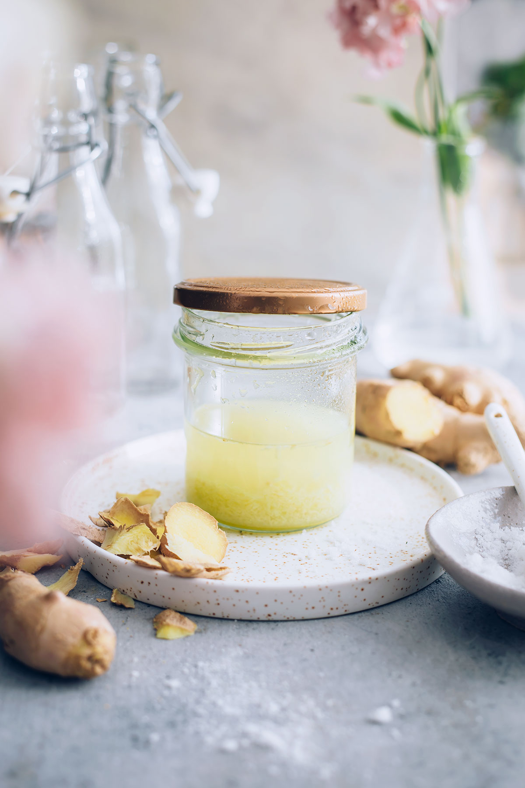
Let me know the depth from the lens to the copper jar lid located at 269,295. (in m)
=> Around 0.383m.
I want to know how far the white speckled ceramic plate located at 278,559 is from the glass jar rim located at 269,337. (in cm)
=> Roughly 9.4cm.
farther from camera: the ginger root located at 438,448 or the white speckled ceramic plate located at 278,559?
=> The ginger root, by depth.
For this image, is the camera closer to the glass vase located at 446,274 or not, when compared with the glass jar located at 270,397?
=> No
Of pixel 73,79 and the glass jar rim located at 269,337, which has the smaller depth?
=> The glass jar rim located at 269,337, it seems.
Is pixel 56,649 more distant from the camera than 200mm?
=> Yes
